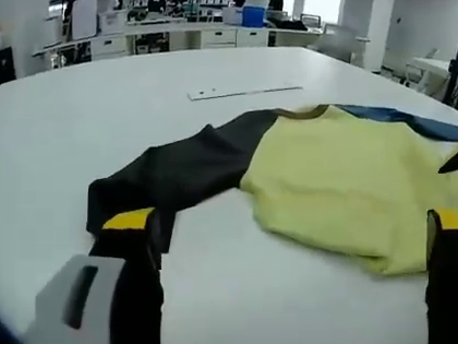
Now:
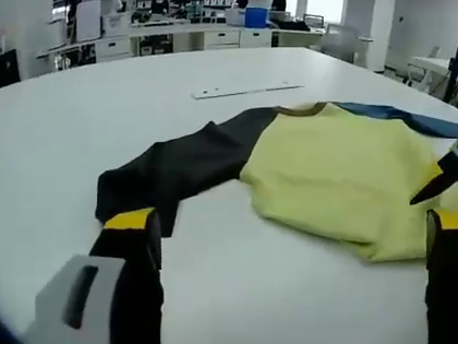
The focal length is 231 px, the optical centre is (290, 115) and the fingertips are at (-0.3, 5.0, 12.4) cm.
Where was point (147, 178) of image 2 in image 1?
[140, 187]
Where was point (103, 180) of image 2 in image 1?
[93, 189]
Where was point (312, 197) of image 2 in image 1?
[317, 207]
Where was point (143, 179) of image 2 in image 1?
[136, 188]
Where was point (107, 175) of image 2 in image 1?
[97, 184]
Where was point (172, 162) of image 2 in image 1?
[168, 168]
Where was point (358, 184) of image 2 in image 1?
[364, 193]
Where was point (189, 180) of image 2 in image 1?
[186, 189]
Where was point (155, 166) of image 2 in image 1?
[149, 173]
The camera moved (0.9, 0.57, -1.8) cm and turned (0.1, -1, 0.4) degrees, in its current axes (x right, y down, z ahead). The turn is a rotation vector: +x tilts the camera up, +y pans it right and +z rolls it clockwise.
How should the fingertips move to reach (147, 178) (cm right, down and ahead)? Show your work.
In image 1: (140, 187)
Lens distortion: too large to triangulate
Estimated depth ≈ 22.5 cm
Right of the camera ≈ -16.7 cm
Down from the camera ≈ 7.3 cm
From the fingertips = (right, down, depth) - fingertips = (-16.7, 7.3, 22.5) - (-0.3, 5.0, 12.4) = (-16.4, 2.3, 10.1) cm
Between the fingers? no
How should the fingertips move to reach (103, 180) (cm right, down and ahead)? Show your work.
In image 1: (93, 189)
Lens distortion: too large to triangulate
Estimated depth ≈ 18.3 cm
Right of the camera ≈ -20.6 cm
Down from the camera ≈ 7.1 cm
From the fingertips = (right, down, depth) - fingertips = (-20.6, 7.1, 18.3) - (-0.3, 5.0, 12.4) = (-20.3, 2.1, 5.9) cm
Between the fingers? no
